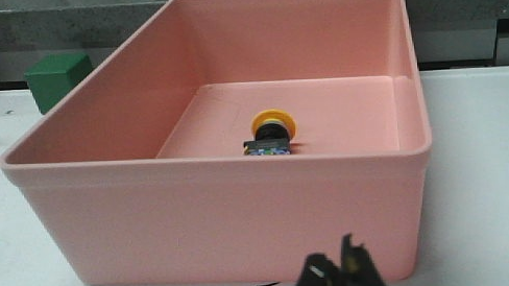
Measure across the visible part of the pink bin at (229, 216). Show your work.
Physical size ≈ 23.8 cm
Opposite edges: (22, 137), (430, 131)
Apparent size = √((430 - 22)² + (137 - 131)²) = 408 px
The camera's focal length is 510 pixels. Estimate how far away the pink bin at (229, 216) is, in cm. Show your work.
Distance from the camera = focal length · physical size / apparent size = 510 · 23.8 / 408 = 29.8 cm
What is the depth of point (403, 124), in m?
0.42
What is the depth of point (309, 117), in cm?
50.6
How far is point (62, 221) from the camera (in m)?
0.30
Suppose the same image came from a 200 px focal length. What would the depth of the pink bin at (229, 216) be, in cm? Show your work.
Distance from the camera = focal length · physical size / apparent size = 200 · 23.8 / 408 = 11.7 cm
